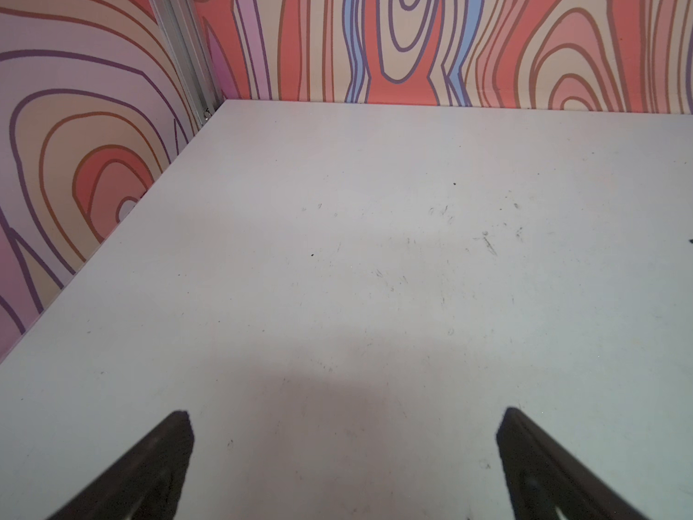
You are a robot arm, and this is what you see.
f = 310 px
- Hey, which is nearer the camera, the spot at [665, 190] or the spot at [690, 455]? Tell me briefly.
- That would be the spot at [690, 455].
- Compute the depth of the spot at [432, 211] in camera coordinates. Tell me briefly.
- The camera is 10.4 in from the spot at [432, 211].
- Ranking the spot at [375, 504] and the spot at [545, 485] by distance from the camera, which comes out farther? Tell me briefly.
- The spot at [375, 504], it's more distant.
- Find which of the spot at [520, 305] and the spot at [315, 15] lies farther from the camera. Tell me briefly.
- The spot at [315, 15].
